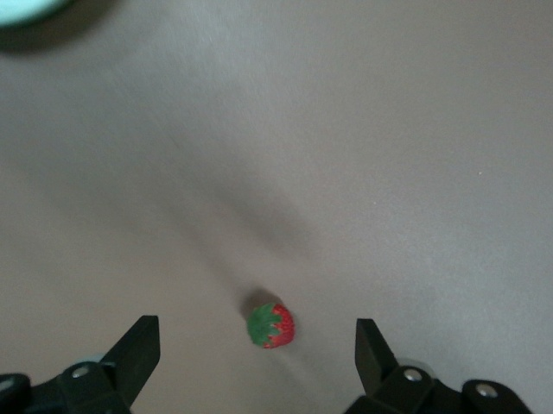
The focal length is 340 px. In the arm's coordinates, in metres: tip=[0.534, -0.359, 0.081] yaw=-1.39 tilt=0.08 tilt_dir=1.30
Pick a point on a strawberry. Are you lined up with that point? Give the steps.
Strawberry: at (270, 321)
Where the gripper would land: (273, 289)
Gap right in the picture ≈ -0.001 m
Gap up in the picture ≈ -0.019 m
Picture right, in the arm's axes = (cos(yaw), sin(yaw)) = (cos(-1.39), sin(-1.39)) = (0.180, -0.984)
Picture up, in the arm's axes = (-sin(yaw), cos(yaw)) = (0.984, 0.180)
Move = gap right × picture right + gap up × picture up = -0.001 × (0.180, -0.984) + (-0.019) × (0.984, 0.180) = (-0.019, -0.002) m
Target = tip + move = (0.534, -0.359) + (-0.019, -0.002) = (0.515, -0.361) m
Distance to move = √((-0.019)² + (-0.002)²) = 0.019 m
Lined up (within 0.02 m)? 0.019 < 0.02, so yes
